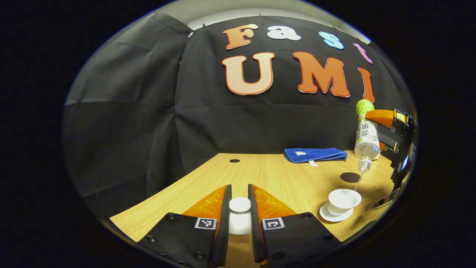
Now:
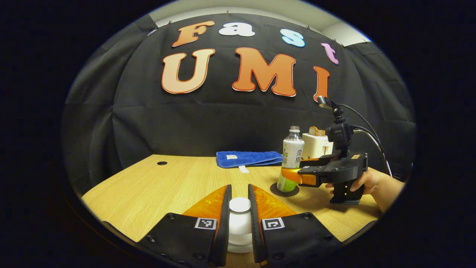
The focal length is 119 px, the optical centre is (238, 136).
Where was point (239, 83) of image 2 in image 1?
[304, 86]
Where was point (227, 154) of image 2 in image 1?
[295, 151]
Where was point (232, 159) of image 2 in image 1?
[302, 154]
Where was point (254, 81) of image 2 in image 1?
[316, 83]
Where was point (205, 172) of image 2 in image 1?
[281, 167]
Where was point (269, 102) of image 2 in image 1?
[330, 102]
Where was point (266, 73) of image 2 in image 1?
[323, 76]
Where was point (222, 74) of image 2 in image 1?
[285, 76]
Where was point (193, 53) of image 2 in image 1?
[253, 56]
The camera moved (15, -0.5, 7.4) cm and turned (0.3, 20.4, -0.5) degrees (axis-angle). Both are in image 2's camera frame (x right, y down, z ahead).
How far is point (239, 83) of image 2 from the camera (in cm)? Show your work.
In image 1: (304, 86)
Lens distortion: too large to triangulate
Depth by eye ~ 54.9 cm
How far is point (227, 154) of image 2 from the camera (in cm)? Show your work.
In image 1: (295, 151)
Lens distortion: too large to triangulate
Depth by eye ~ 62.1 cm
